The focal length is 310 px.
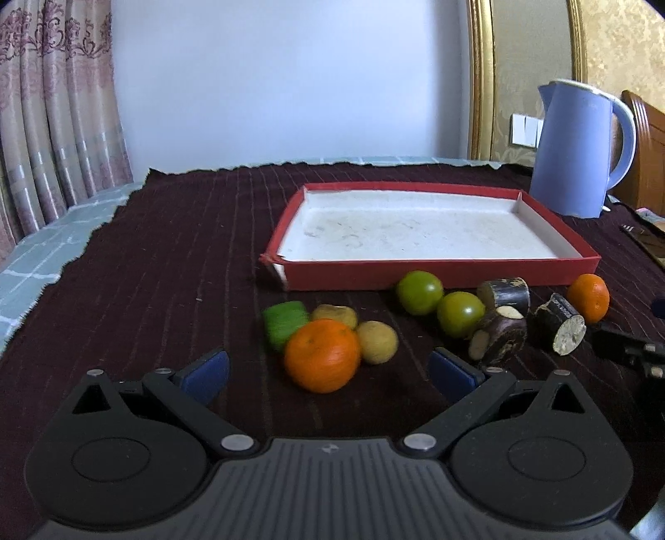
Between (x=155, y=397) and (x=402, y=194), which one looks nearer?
(x=155, y=397)

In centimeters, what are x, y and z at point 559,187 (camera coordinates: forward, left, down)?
(39.5, -37.9, -14.6)

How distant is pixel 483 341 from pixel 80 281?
1.356ft

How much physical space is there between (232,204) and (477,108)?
70.3 centimetres

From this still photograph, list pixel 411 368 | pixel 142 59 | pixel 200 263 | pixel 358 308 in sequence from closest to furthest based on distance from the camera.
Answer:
pixel 411 368 → pixel 358 308 → pixel 200 263 → pixel 142 59

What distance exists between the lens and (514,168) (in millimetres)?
595

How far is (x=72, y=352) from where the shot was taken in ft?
0.626

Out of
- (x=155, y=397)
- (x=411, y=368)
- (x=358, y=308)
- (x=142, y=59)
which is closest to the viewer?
(x=155, y=397)

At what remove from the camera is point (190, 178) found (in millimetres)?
617

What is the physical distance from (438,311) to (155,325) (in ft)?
0.721

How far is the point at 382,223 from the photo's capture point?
36.4 centimetres

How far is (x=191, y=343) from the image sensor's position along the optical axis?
0.685 feet

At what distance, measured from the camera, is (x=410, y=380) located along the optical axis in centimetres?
17.8

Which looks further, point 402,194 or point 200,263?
point 402,194

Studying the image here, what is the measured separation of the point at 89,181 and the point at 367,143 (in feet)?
3.249

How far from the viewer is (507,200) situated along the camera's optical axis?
38.3 cm

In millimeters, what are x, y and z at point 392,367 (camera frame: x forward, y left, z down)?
(187, -40, 57)

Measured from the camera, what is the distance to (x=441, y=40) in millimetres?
683

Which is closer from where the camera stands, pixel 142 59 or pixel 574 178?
pixel 574 178

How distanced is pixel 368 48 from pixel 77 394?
0.992 meters

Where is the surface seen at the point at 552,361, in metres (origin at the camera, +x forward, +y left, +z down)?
(0.175, -0.159, 0.061)

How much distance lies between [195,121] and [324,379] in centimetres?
104.3

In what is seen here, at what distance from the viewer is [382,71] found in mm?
771
